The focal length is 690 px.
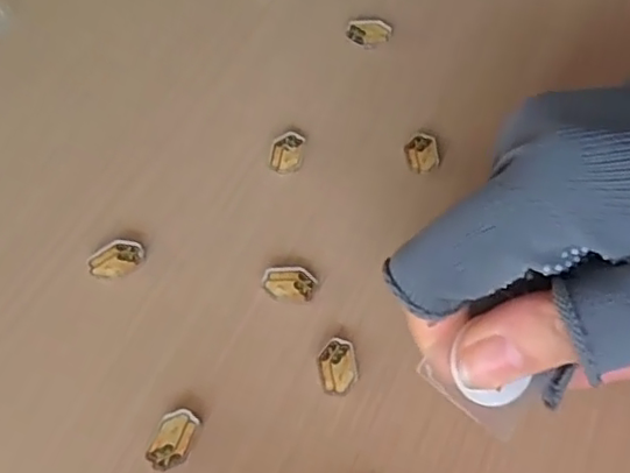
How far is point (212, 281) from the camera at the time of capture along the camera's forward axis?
8.37 inches

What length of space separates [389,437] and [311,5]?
0.167 metres

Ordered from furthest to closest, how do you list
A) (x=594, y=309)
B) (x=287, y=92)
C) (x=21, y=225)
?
(x=287, y=92)
(x=21, y=225)
(x=594, y=309)

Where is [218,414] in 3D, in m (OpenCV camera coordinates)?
(-0.027, 0.049, 0.194)

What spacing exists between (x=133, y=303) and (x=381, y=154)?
9.4 centimetres

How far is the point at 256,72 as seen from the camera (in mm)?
253

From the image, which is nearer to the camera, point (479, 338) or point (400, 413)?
point (479, 338)

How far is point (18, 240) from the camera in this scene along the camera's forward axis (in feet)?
0.724

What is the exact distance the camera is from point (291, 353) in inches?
7.90

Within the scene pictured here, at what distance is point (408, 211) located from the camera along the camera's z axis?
222 millimetres

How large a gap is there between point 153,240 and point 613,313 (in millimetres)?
137

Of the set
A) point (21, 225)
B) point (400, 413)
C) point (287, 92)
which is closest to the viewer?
point (400, 413)

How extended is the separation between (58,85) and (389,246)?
0.135m

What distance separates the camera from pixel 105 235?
222 mm

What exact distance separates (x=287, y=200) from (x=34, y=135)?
0.298ft

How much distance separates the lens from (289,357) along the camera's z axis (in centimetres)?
20.0

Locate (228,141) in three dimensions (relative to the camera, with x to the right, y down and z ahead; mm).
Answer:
(-30, -33, 241)

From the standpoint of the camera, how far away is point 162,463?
0.612ft

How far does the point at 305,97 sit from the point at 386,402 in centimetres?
11.3

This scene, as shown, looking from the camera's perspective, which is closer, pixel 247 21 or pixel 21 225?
pixel 21 225

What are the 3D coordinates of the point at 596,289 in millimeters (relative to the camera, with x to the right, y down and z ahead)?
(64, 12, 156)

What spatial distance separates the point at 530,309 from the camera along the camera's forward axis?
0.533 feet

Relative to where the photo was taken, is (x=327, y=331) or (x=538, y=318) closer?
(x=538, y=318)
